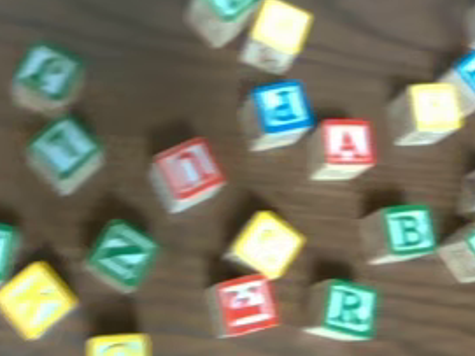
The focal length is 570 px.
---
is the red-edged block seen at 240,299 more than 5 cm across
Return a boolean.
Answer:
False
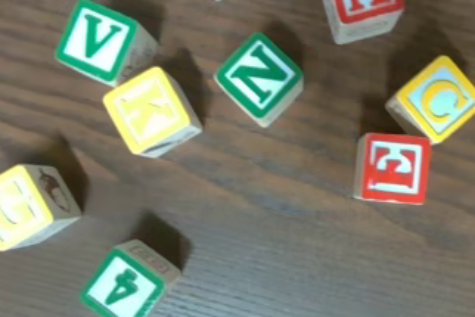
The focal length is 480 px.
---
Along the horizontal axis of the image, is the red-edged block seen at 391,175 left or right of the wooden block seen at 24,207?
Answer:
Right
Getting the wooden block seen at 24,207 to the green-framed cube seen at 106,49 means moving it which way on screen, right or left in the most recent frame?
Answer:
Right
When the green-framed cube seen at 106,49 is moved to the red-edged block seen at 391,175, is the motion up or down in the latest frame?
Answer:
Down
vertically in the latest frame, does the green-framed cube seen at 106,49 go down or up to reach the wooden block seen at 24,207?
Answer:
Down
